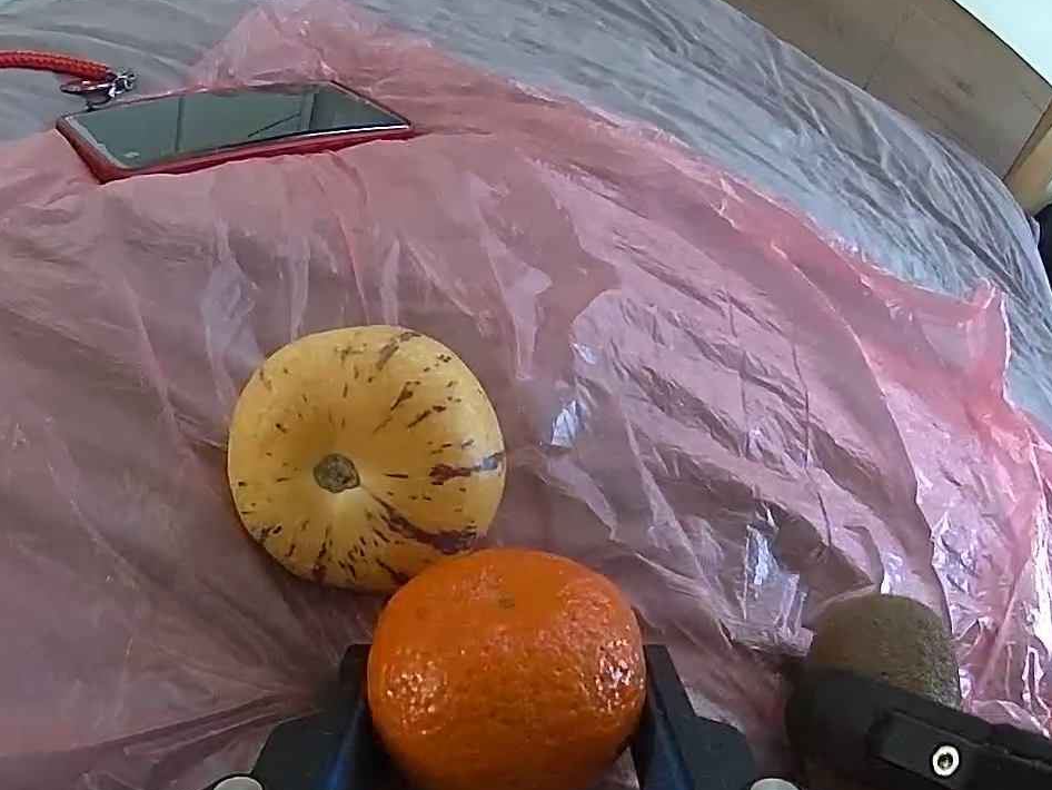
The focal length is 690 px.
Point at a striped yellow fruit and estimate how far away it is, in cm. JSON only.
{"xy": [364, 453], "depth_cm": 11.9}
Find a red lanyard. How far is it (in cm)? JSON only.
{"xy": [92, 81], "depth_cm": 23.4}
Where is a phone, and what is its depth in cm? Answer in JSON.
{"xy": [216, 126], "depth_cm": 23.9}
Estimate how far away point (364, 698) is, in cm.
10.0
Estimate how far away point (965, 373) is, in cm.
28.1
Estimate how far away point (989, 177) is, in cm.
111.4
